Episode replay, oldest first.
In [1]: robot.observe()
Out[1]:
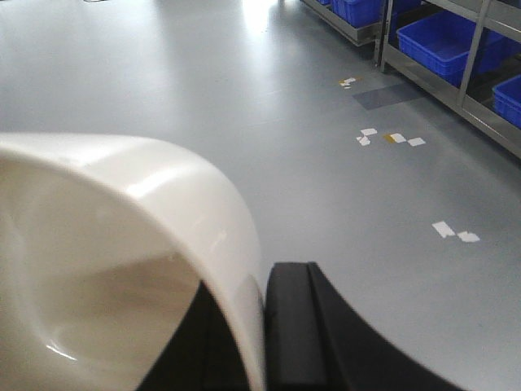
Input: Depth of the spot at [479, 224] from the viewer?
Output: approximately 1.34 m
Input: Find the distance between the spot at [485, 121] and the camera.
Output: approximately 1.56 m
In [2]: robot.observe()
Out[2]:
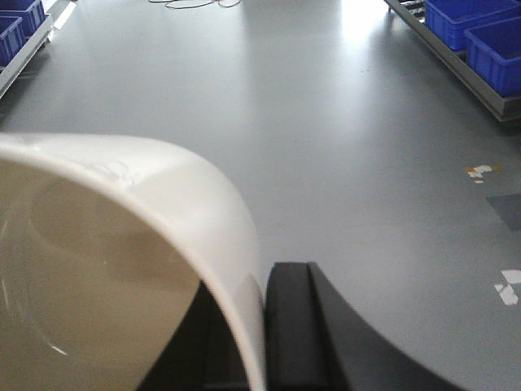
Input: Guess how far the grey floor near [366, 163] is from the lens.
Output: approximately 1.66 m
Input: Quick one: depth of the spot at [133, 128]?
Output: approximately 2.02 m
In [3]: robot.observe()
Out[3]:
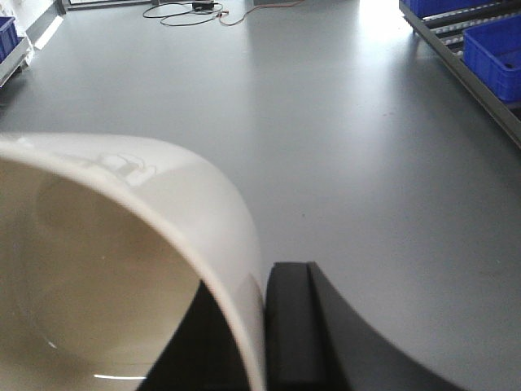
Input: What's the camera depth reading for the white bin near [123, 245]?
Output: approximately 0.17 m
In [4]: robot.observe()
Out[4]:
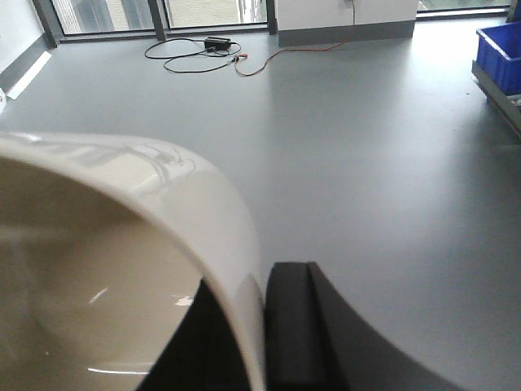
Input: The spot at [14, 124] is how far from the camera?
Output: approximately 2.22 m
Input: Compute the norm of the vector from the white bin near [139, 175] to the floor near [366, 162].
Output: approximately 1.68 m
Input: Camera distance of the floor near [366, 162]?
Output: approximately 1.71 m
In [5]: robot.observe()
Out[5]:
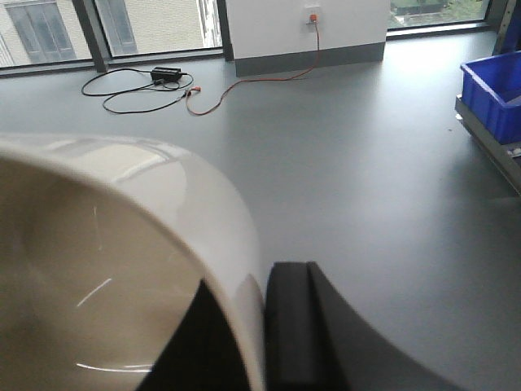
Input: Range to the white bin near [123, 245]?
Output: approximately 0.18 m
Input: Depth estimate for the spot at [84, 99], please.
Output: approximately 2.37 m
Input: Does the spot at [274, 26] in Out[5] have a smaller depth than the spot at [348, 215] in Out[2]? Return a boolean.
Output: false
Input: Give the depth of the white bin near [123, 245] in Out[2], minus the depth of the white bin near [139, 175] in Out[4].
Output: 0.06 m
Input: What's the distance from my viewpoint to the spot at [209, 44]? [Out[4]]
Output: approximately 2.80 m
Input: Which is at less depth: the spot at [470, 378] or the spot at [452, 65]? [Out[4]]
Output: the spot at [470, 378]
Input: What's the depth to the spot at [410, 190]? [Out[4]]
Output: approximately 1.56 m
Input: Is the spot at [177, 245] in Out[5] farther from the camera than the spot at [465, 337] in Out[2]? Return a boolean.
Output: false
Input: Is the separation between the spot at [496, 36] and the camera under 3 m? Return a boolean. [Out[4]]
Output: true
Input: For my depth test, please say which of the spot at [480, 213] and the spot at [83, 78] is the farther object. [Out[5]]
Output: the spot at [83, 78]
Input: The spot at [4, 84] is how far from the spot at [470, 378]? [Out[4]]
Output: approximately 2.78 m
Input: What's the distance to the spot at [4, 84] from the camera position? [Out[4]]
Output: approximately 2.48 m
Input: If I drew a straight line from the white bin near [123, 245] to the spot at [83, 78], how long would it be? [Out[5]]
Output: approximately 2.73 m
